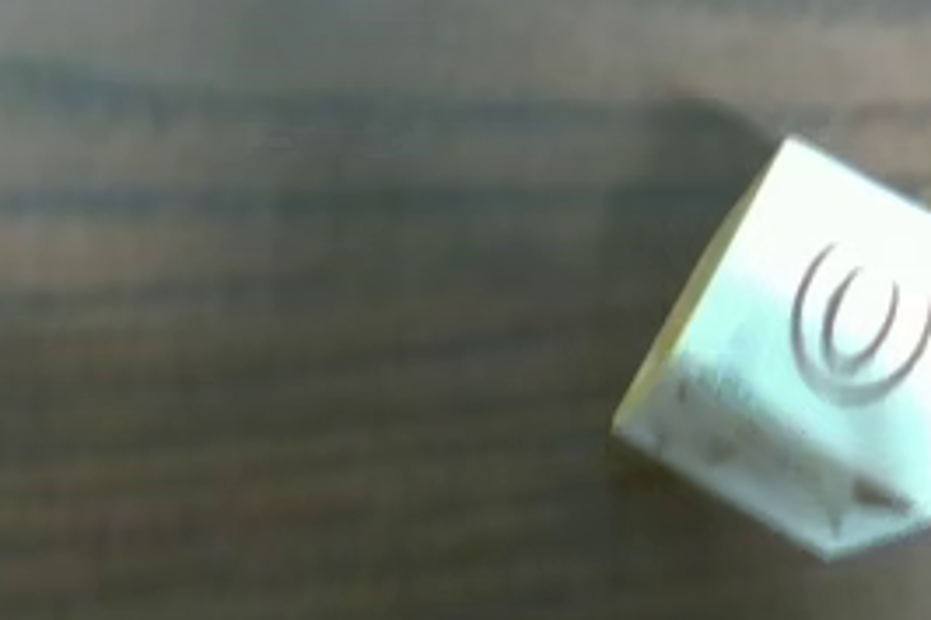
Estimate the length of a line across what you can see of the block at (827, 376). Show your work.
Real size ≈ 4.0 cm
Edge pixels: (751, 512), (922, 207)
Apparent size = √((922 - 751)² + (512 - 207)²) = 350 px
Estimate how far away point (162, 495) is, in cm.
13.5
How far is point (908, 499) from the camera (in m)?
0.111
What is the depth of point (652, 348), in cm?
14.3
